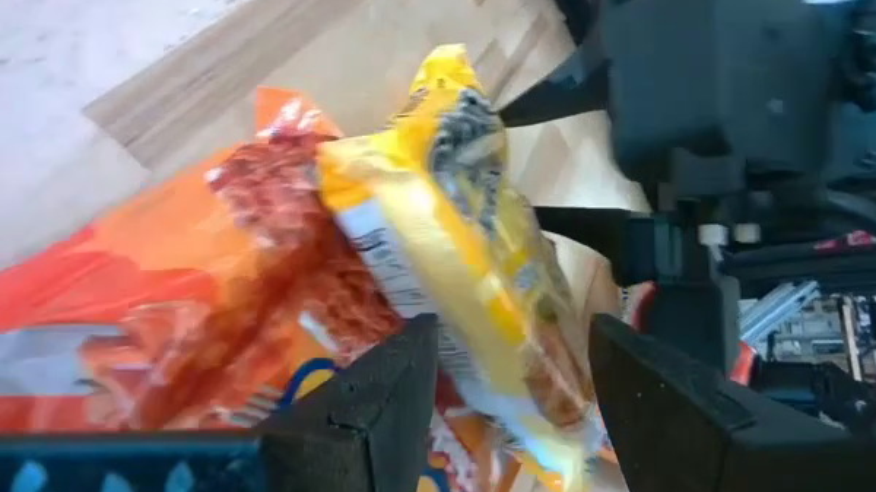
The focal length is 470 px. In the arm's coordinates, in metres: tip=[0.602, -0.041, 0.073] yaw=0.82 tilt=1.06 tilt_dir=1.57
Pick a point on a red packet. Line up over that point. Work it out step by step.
Red packet: at (219, 320)
Where the gripper would land: (334, 349)
Gap right in the image ~ -0.046 m
Gap up in the image ~ 0.002 m
Image right, in the arm's axes = (cos(yaw), sin(yaw)) = (cos(0.82), sin(0.82)) = (0.682, 0.731)
Image up, in the arm's axes = (-sin(yaw), cos(yaw)) = (-0.731, 0.682)
Move = gap right * image right + gap up * image up = -0.046 * (0.682, 0.731) + 0.002 * (-0.731, 0.682) = (-0.033, -0.032) m
New position = tip + move = (0.602, -0.041) + (-0.033, -0.032) = (0.569, -0.073) m
Distance to move = sqrt((-0.033)**2 + (-0.032)**2) = 0.046 m
Lined up before the move (within 0.02 m)? 0.046 >= 0.02, so no
